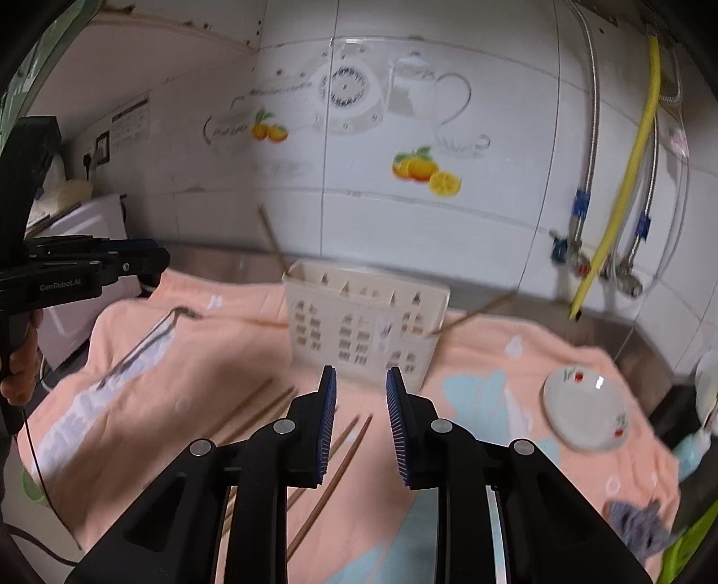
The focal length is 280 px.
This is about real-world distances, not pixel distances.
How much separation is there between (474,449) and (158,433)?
36.6cm

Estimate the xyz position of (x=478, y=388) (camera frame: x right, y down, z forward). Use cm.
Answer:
(18.2, 12.5, 37.8)

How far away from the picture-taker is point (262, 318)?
17.66 inches

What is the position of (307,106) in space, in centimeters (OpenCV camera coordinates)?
(-7.4, -28.9, 32.0)

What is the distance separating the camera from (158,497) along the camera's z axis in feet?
0.141

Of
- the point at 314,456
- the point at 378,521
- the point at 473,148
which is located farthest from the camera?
the point at 473,148

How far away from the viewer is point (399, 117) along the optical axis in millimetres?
310

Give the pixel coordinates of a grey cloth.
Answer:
(637,521)

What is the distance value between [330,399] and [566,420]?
40.5 cm

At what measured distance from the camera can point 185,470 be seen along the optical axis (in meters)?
0.054

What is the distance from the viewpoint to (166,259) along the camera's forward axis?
0.164m

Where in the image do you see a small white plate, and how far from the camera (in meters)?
(584, 413), 0.305 meters

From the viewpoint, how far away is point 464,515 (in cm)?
4.5

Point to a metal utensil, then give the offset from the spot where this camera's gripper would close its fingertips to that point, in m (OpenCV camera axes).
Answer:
(148, 333), offset (-0.363, 0.011, 0.247)

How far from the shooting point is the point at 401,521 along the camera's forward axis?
215mm

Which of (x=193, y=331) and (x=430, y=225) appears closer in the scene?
(x=430, y=225)

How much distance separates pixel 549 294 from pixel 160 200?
0.779 m

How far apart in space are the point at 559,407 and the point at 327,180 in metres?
0.496

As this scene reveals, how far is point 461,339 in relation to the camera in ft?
1.407

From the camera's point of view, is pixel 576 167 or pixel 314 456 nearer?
pixel 314 456
